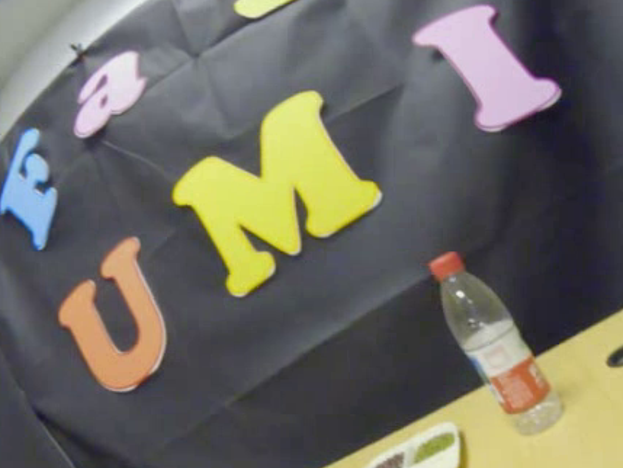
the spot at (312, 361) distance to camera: 33.9in
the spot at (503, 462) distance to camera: 15.8in
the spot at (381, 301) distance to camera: 32.6in
